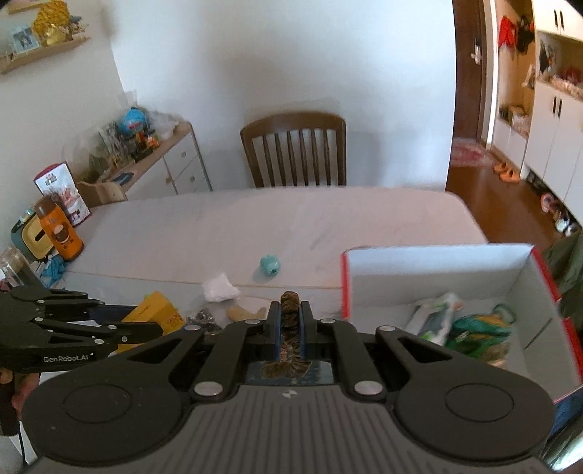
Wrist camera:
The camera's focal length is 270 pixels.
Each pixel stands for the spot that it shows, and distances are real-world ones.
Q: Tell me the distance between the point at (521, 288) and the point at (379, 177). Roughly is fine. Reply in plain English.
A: Going straight from the point at (521, 288) to the point at (379, 177) covers 1099mm.
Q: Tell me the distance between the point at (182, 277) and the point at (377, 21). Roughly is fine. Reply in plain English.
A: Going straight from the point at (182, 277) to the point at (377, 21) covers 1163mm.
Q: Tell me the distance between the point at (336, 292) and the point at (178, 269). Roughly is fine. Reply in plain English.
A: Going straight from the point at (336, 292) to the point at (178, 269) covers 303mm.
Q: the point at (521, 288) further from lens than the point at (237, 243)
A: no
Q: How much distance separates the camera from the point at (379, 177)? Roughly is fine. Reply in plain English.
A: From the viewpoint of this photo, the point at (379, 177) is 1303mm away.
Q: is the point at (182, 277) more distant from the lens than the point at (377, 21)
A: no
